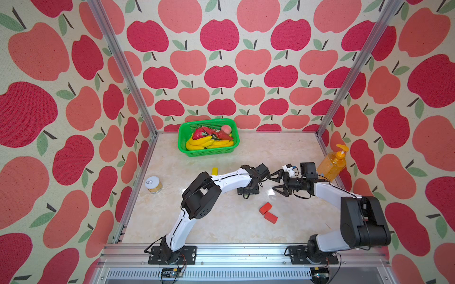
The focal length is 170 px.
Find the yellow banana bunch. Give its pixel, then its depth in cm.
(203, 143), 106.4 cm
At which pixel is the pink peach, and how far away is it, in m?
(227, 128), 1.156 m
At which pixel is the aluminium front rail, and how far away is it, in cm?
(362, 267), 77.7 cm
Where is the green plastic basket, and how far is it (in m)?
(187, 128), 1.153 m
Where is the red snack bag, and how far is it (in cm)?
(204, 132), 110.1 cm
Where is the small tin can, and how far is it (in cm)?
(153, 183), 91.8 cm
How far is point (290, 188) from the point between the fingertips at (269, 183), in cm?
11.0
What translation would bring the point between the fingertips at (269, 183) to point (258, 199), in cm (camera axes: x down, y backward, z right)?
9.4, -3.7, -4.9
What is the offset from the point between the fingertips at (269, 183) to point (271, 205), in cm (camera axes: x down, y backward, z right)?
11.5, -0.2, 0.9
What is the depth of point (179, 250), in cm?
65.8
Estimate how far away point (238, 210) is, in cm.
88.3
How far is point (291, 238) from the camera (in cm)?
80.3
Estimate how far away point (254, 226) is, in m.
0.84
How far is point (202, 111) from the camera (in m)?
1.15
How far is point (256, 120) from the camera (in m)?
1.21
